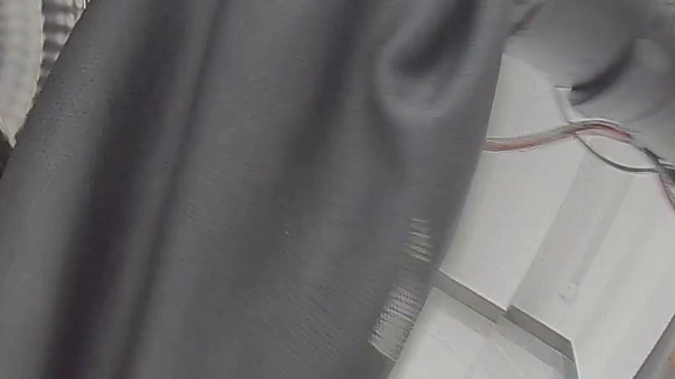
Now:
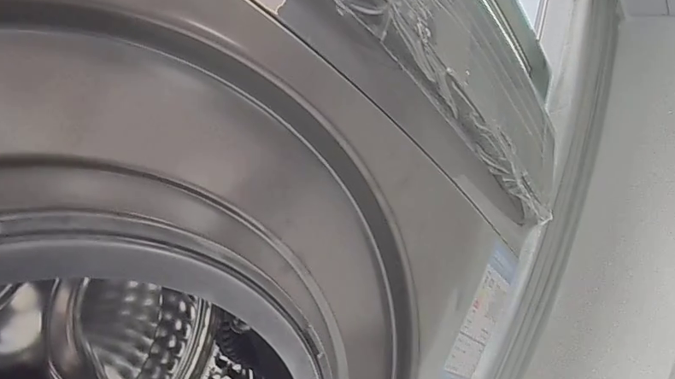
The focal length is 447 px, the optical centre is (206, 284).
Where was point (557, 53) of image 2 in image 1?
out of view
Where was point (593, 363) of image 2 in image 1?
[504, 151]
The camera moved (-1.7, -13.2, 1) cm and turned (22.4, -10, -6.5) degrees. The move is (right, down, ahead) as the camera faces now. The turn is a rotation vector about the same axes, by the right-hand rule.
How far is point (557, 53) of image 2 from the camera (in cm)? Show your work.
Same point in image 1: out of view, so can't triangulate
Depth ≈ 159.4 cm
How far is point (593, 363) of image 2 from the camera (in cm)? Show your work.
Same point in image 1: (504, 151)
Lens distortion: too large to triangulate
Depth ≈ 176.1 cm
